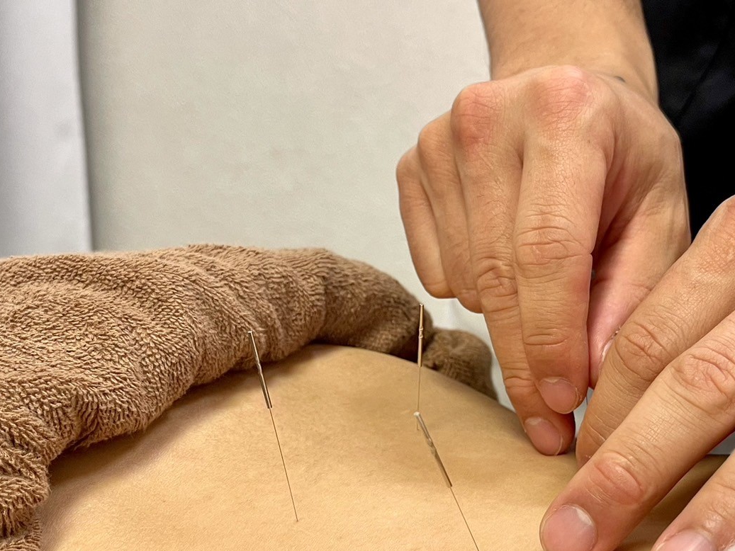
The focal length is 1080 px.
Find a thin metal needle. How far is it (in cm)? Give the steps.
Pixel: (272, 421)
Edge pixels: (251, 331), (297, 522)
Apparent size = √((297 − 251)² + (522 − 331)²) = 196 px
Physical size ≈ 5.5 cm
Distance = focal length × physical size / apparent size = 1080 × 5.5 / 196 = 30.3 cm
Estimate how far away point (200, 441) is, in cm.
29.8
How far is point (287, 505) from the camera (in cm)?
28.2
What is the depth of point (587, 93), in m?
0.31
